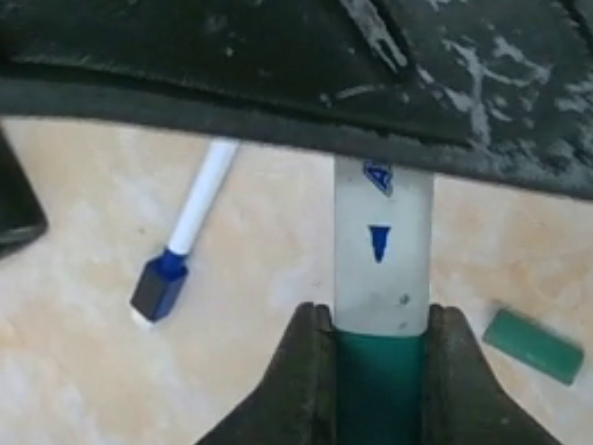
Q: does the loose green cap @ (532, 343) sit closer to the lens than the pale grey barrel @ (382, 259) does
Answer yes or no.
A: no
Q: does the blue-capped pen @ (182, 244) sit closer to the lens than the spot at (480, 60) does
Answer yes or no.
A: no
